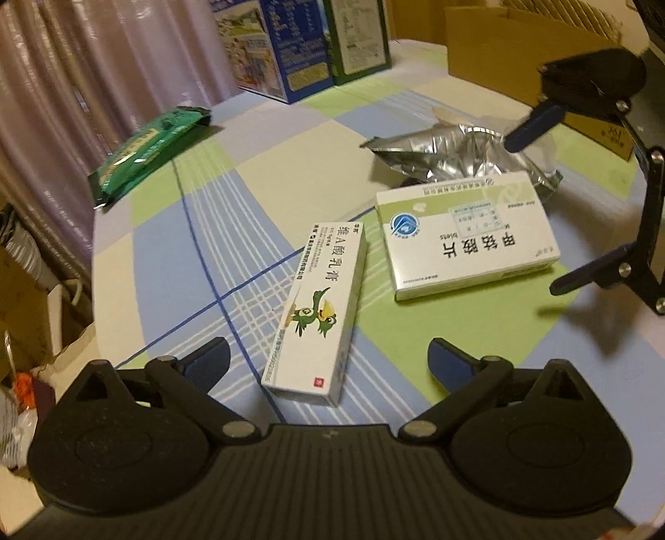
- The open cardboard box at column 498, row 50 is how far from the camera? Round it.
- 32 centimeters
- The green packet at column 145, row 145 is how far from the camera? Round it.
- 37 centimeters
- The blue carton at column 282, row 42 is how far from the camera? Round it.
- 36 centimeters
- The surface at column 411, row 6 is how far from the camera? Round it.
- 58 centimeters
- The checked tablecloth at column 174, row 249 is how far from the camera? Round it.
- 28 centimeters
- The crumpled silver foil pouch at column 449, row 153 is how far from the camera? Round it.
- 24 centimeters
